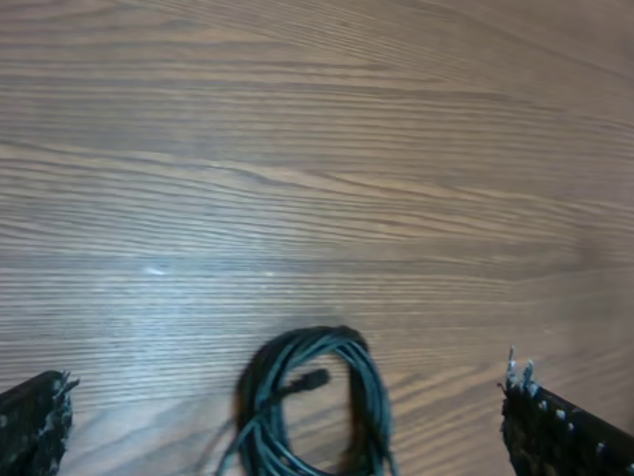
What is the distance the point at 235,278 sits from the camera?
307 millimetres

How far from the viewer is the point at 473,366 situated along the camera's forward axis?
0.386 m

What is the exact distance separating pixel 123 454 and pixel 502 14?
0.610 metres

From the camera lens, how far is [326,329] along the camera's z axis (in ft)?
1.019

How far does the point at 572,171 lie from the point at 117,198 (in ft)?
1.638

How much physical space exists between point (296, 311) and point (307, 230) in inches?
2.51

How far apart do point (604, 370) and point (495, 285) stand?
159 millimetres

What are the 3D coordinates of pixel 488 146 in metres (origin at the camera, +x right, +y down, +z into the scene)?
(0.179, -0.095, 0.476)

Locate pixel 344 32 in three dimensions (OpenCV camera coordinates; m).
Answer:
(0.025, -0.194, 0.424)

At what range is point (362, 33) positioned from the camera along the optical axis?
435mm

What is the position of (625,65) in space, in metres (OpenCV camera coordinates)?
(0.450, -0.252, 0.675)

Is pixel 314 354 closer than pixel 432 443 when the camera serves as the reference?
Yes

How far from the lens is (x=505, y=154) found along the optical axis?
485 mm

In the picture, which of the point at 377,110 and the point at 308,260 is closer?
the point at 308,260

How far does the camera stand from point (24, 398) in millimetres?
76

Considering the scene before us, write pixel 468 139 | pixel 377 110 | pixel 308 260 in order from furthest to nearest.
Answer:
pixel 468 139 → pixel 377 110 → pixel 308 260

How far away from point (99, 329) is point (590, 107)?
24.78 inches

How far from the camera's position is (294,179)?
1.156 ft

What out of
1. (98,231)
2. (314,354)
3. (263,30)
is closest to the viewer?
(98,231)

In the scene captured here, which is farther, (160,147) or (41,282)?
(160,147)

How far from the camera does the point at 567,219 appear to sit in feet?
1.655

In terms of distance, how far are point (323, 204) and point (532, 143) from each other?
29.3cm

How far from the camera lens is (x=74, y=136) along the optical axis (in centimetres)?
28.2
